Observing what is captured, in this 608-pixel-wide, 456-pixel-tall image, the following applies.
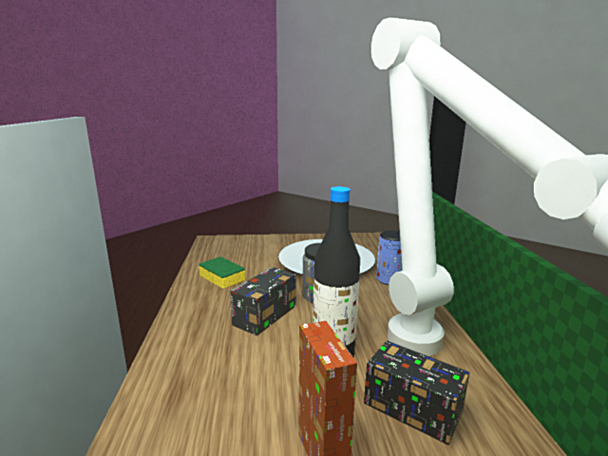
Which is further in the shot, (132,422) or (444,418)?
(132,422)

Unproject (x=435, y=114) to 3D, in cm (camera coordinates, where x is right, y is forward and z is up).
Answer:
(78.1, 230.6, 67.4)

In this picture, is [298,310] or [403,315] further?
[298,310]

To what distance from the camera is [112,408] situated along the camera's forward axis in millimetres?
571

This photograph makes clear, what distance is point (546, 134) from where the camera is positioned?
0.507 metres

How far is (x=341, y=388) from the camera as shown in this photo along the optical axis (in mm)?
413

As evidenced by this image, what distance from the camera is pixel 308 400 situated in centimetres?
47.1

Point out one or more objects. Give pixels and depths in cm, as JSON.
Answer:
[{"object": "sponge", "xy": [221, 272], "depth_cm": 93.2}, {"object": "can", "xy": [389, 256], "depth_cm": 92.2}, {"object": "box", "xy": [263, 300], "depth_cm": 73.9}]

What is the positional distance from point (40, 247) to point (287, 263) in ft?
1.914

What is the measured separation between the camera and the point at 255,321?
2.413 feet

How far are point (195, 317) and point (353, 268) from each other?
1.239ft

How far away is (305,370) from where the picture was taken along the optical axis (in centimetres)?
47.0

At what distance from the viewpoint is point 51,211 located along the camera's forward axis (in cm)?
95.2

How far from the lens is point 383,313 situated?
2.706ft

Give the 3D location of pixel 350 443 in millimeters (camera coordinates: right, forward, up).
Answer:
(53, 445, -246)

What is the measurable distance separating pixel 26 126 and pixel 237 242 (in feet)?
1.967

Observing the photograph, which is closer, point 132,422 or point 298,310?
point 132,422

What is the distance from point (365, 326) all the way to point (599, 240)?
440 millimetres
